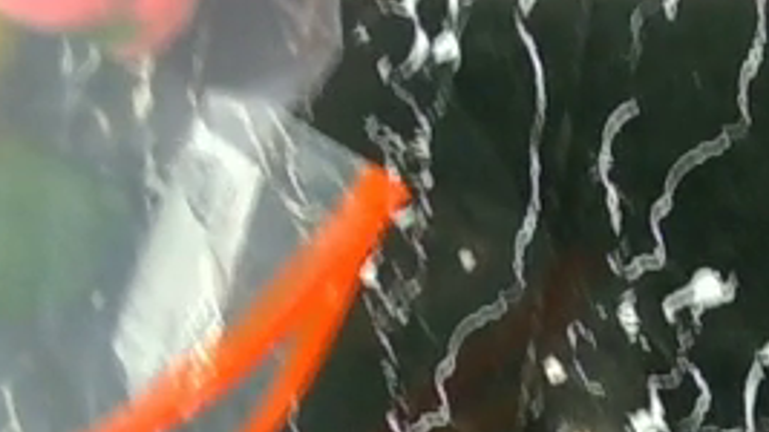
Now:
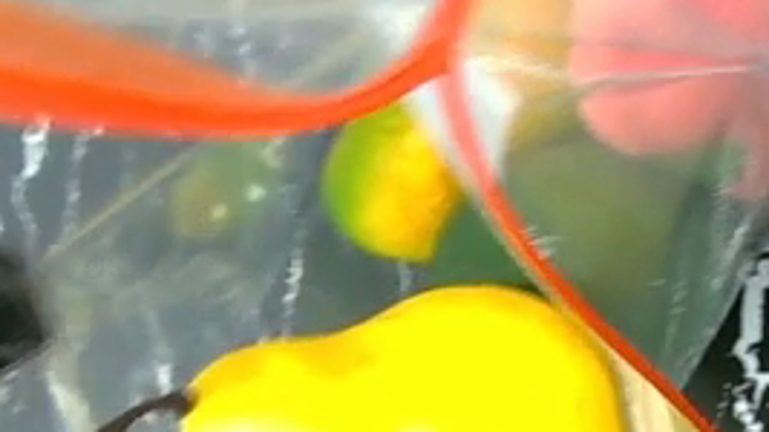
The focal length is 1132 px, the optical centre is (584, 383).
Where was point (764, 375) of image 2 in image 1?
out of view
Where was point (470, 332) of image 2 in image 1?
moved
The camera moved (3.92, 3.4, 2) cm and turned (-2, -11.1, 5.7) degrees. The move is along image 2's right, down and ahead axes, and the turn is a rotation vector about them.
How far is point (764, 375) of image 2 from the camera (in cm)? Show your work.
In image 1: out of view, so can't triangulate
Depth ≈ 32.5 cm
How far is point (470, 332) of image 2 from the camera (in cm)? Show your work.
In image 1: it moved, so can't triangulate
Depth ≈ 23.3 cm
